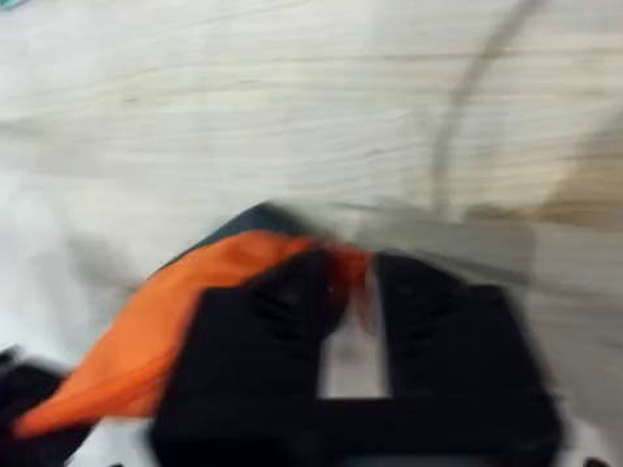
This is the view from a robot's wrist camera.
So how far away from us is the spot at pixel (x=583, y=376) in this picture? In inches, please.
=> 7.2
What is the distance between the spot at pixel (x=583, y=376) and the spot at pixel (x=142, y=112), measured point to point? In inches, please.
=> 11.1
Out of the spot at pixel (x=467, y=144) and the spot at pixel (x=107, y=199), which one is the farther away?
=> spot at pixel (x=107, y=199)
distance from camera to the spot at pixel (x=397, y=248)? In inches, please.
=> 8.6
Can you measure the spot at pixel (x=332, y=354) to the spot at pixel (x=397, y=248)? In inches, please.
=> 3.3
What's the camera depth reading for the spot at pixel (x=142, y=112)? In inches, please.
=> 12.1
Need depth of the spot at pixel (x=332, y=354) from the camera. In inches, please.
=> 10.5
